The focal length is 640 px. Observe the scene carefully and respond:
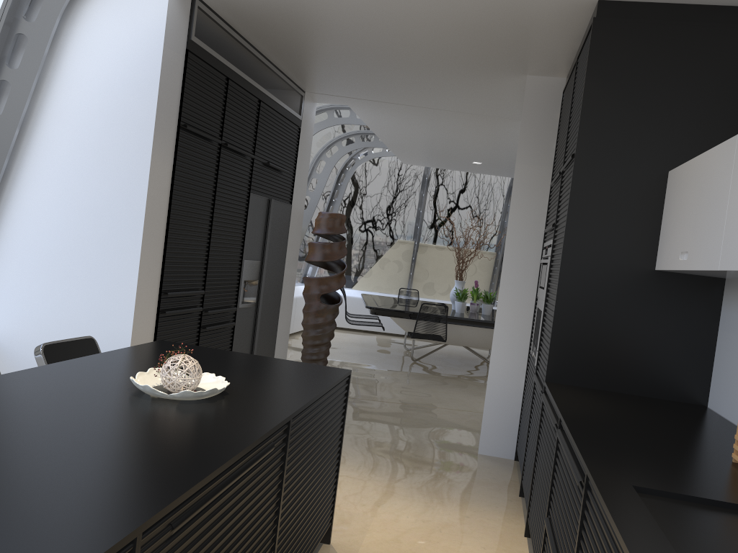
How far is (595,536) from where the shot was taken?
68.7 inches

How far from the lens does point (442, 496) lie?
392cm

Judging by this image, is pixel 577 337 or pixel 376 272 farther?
pixel 376 272

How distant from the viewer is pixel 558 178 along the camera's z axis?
429 cm

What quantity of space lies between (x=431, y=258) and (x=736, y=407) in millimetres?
8893

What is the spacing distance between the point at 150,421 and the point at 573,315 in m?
2.32

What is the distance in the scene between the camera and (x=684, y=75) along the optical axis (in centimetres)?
329

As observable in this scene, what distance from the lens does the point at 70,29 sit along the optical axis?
387 centimetres

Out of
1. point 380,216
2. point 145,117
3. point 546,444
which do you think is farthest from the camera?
point 380,216

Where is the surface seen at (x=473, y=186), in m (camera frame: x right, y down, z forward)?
(1.86, -1.61, 11.36)

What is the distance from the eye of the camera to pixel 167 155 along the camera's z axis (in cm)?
393

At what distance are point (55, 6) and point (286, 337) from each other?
12.2 ft

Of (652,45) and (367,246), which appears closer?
(652,45)

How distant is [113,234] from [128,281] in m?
0.30

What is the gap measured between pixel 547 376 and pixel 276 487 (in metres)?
1.84

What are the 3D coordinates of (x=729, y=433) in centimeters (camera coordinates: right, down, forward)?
(152, 66, 270)

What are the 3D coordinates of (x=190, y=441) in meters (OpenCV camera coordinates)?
(-0.49, 0.45, 1.74)

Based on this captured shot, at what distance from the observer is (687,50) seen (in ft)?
10.8

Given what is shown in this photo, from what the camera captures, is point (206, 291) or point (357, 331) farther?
point (357, 331)

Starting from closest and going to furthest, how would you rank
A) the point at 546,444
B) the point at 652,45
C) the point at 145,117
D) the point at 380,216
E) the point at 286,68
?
the point at 546,444
the point at 652,45
the point at 145,117
the point at 286,68
the point at 380,216

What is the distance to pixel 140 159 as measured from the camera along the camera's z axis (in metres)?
3.78

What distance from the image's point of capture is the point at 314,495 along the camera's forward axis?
2.66 m

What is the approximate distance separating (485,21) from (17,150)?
2.97 metres
